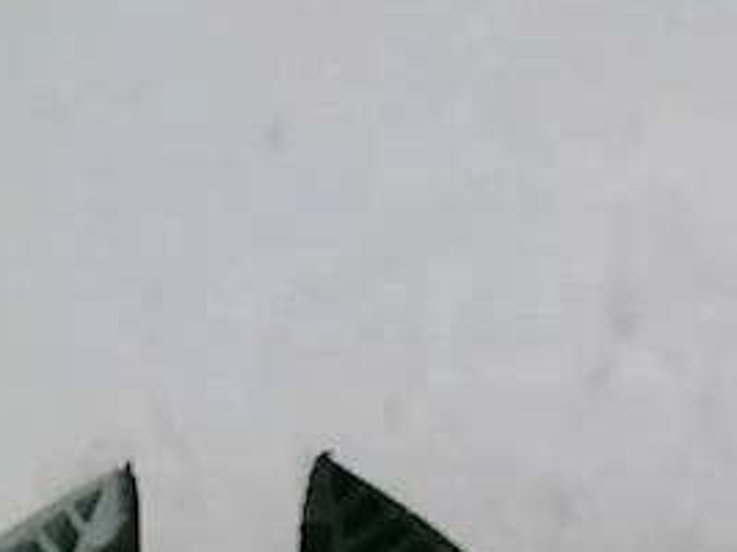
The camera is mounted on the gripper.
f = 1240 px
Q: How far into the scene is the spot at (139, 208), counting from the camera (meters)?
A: 0.266 m.
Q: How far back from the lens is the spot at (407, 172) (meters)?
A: 0.260 m.
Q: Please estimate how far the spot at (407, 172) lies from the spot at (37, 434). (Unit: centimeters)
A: 9.2 cm.
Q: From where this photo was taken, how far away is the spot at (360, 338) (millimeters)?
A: 236 mm.
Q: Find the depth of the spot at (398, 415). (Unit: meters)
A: 0.224 m.
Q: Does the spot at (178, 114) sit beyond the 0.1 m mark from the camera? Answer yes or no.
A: Yes.
